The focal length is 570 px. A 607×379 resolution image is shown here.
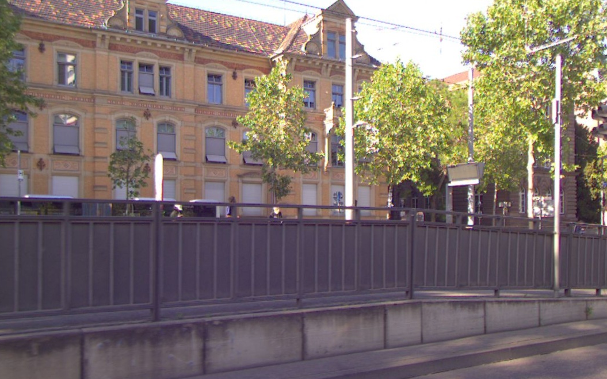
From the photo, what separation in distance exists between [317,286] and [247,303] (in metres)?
0.72

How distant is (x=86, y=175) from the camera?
38302 mm

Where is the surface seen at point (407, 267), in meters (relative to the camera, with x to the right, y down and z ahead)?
(1.11, 0.82, 6.18)

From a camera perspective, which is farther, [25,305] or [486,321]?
[486,321]

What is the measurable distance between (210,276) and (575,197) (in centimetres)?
6811

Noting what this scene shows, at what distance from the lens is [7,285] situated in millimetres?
4027

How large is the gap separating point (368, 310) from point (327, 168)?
4141 centimetres

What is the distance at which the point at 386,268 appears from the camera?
6.04 metres

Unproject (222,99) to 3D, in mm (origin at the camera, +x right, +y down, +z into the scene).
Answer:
(-6393, -6774, 44339)

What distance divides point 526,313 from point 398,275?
6.53 feet

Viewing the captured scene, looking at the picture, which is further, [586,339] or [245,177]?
[245,177]

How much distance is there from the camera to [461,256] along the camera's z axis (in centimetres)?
671

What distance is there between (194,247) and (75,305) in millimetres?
1070

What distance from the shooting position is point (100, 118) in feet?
127

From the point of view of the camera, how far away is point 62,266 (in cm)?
421

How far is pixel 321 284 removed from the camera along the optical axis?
18.1 feet

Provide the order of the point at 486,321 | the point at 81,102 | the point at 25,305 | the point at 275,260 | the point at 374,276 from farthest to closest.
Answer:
the point at 81,102, the point at 486,321, the point at 374,276, the point at 275,260, the point at 25,305

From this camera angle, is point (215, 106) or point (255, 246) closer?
point (255, 246)

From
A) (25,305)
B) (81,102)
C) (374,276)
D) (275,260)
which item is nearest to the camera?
(25,305)

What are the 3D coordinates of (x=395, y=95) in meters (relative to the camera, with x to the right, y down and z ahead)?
(5.30, -5.23, 33.54)

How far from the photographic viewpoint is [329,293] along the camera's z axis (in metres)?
5.68

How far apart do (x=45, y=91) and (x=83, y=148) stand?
14.1 feet

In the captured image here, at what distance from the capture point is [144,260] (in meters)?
4.56
